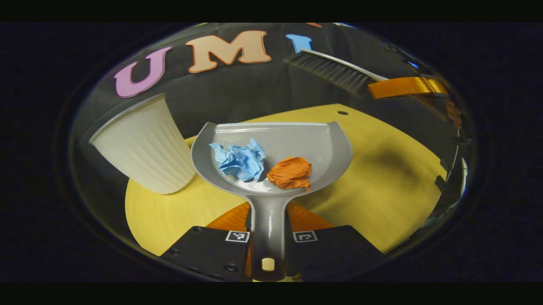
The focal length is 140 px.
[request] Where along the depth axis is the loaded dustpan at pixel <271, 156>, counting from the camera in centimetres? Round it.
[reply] Around 18 centimeters.
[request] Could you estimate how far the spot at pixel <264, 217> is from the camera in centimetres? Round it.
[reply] It's roughly 11 centimeters from the lens.
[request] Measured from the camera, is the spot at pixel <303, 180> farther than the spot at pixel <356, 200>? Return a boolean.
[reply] False
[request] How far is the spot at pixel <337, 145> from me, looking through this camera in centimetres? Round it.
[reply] It's roughly 17 centimeters from the lens.
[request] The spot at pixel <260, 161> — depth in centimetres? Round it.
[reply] Roughly 17 centimeters from the viewpoint.
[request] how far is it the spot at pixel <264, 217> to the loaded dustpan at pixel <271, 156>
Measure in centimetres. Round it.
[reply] It's about 10 centimeters.
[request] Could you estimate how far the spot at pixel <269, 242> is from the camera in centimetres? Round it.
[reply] Somewhere near 9 centimeters.
